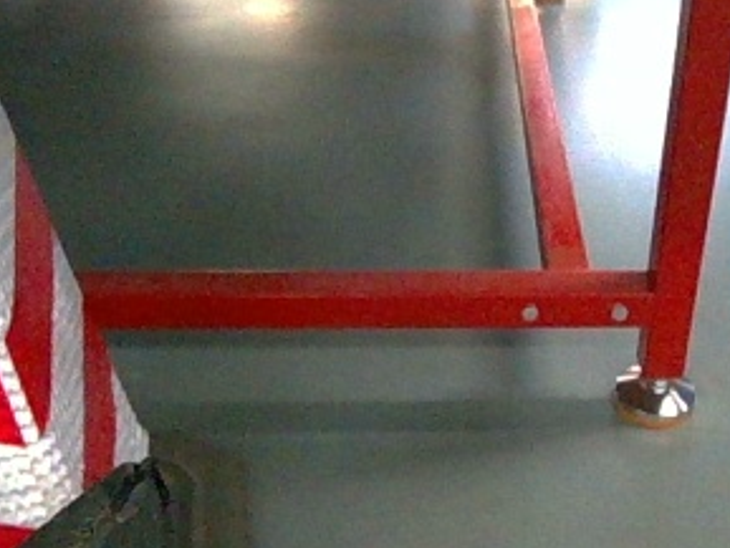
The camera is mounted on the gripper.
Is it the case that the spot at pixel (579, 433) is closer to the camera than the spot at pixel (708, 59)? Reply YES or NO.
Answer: NO
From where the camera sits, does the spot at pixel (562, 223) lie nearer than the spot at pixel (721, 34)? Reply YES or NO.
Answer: NO
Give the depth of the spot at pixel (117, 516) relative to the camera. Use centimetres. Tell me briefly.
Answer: About 9.0 cm.
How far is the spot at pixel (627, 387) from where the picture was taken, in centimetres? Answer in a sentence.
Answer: It's 96.6 cm away.
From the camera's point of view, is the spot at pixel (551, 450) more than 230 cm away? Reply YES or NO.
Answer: NO
